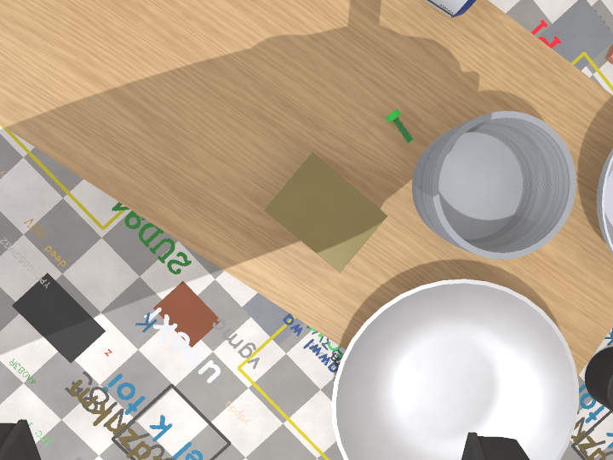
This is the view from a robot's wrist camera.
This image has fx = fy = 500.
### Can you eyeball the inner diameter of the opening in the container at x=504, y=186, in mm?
87 millimetres

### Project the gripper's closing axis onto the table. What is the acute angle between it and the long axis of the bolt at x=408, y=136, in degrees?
53°

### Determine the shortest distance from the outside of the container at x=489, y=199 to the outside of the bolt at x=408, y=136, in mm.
12 millimetres

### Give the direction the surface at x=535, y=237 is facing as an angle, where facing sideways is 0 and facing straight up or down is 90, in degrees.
1°

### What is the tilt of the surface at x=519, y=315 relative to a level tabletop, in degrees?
45°

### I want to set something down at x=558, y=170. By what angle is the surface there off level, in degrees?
89°

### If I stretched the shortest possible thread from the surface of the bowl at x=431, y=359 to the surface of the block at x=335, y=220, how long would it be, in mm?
39 millimetres

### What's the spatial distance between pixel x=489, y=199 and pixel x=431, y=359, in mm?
131 millimetres

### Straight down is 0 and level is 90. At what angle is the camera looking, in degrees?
6°

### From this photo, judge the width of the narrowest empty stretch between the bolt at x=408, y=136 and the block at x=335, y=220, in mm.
53 millimetres

